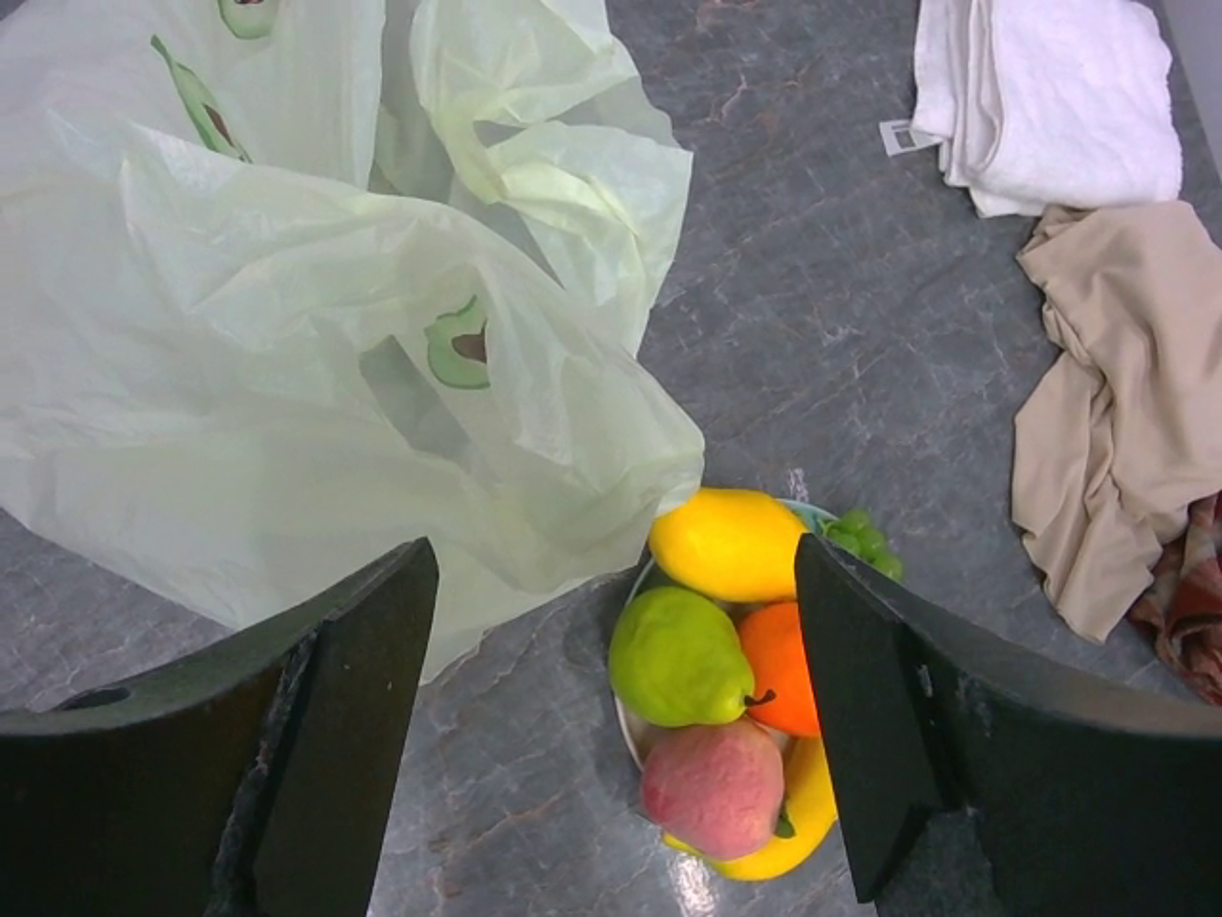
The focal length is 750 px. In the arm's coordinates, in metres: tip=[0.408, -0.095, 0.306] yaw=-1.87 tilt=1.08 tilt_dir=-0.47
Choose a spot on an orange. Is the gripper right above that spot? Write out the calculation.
Orange: pixel (770, 631)
Going straight down, the gripper lands at: (467, 583)
Offset right in the image ≈ 0.159 m
Offset up in the image ≈ -0.027 m
Image right, in the arm's axes = (cos(yaw), sin(yaw)) = (cos(-1.87), sin(-1.87)) = (-0.295, -0.956)
Image up, in the arm's axes = (-sin(yaw), cos(yaw)) = (0.956, -0.295)
Move = offset right × image right + offset up × image up = 0.159 × (-0.295, -0.956) + (-0.027) × (0.956, -0.295) = (-0.073, -0.144) m
New position = tip + move = (0.408, -0.095) + (-0.073, -0.144) = (0.335, -0.239) m
Distance to move = √((-0.073)² + (-0.144)²) = 0.161 m
Lined up (within 0.02 m)? 0.161 ≥ 0.02, so no
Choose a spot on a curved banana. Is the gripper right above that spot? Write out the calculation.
Curved banana: pixel (808, 782)
Going straight down, the gripper lands at: (467, 583)
Offset right in the image ≈ 0.194 m
Offset up in the image ≈ -0.115 m
Image right, in the arm's axes = (cos(yaw), sin(yaw)) = (cos(-1.87), sin(-1.87)) = (-0.295, -0.956)
Image up, in the arm's axes = (-sin(yaw), cos(yaw)) = (0.956, -0.295)
Move = offset right × image right + offset up × image up = 0.194 × (-0.295, -0.956) + (-0.115) × (0.956, -0.295) = (-0.167, -0.152) m
New position = tip + move = (0.408, -0.095) + (-0.167, -0.152) = (0.241, -0.247) m
Distance to move = √((-0.167)² + (-0.152)²) = 0.226 m
Lined up (within 0.02 m)? 0.226 ≥ 0.02, so no
